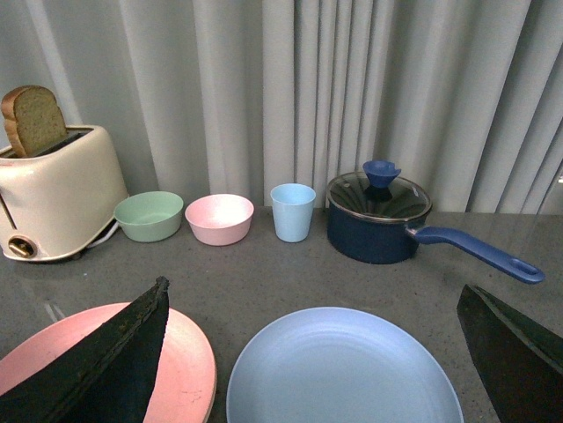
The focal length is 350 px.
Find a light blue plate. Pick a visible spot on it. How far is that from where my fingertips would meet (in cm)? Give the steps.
Where the fingertips would meet: pixel (309, 294), depth ≈ 10.0 cm
Light blue plate: pixel (325, 365), depth ≈ 39.2 cm
Forward = object depth - fingertip depth = 39.2 - 10.0 = 29.2 cm
Right of the fingertips ≈ 4.2 cm
Down from the fingertips ≈ 14.5 cm
Distance = sqrt(forward^2 + right^2 + down^2) = sqrt(29.2^2 + 4.2^2 + 14.5^2) = 32.9 cm
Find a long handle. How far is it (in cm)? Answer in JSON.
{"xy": [507, 263], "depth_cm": 41.4}
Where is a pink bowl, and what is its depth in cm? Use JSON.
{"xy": [220, 218], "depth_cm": 65.6}
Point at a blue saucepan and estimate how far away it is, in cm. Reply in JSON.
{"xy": [378, 209], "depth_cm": 53.3}
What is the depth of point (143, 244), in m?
0.594
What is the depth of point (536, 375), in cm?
7.3
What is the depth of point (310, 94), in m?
0.581
